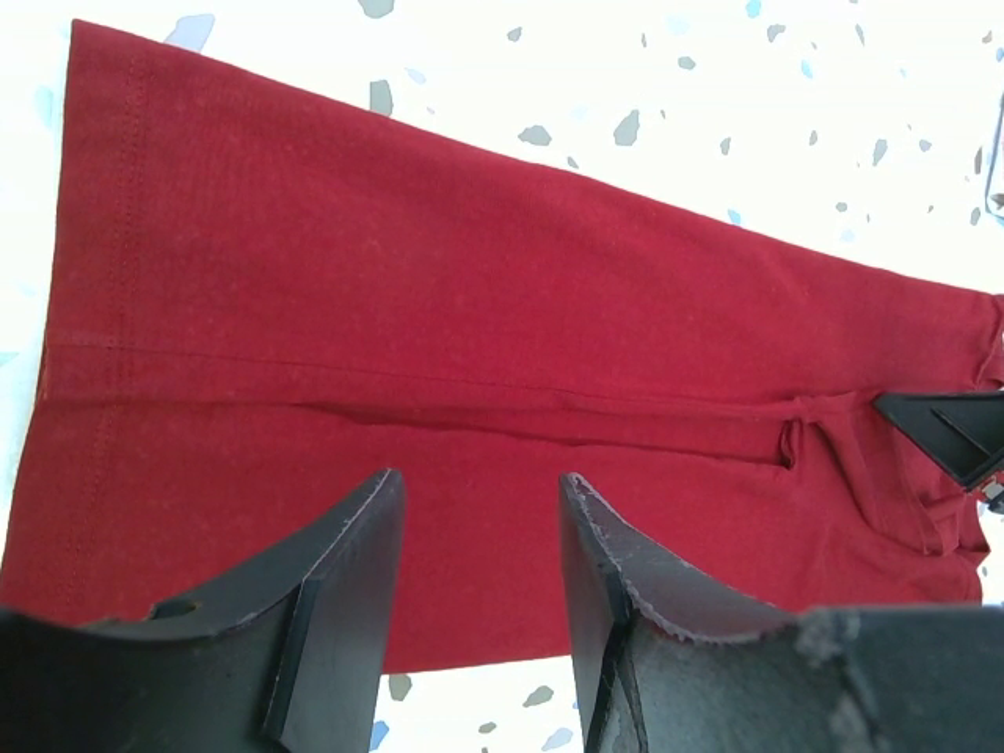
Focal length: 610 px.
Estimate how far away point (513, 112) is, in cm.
29.3
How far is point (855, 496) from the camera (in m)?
0.43
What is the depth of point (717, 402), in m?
0.36
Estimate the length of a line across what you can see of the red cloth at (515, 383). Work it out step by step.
Actual size ≈ 24.6 cm
Endpoints: (473, 662), (548, 168)
Apparent size = √((548 - 473)² + (662 - 168)²) = 500 px
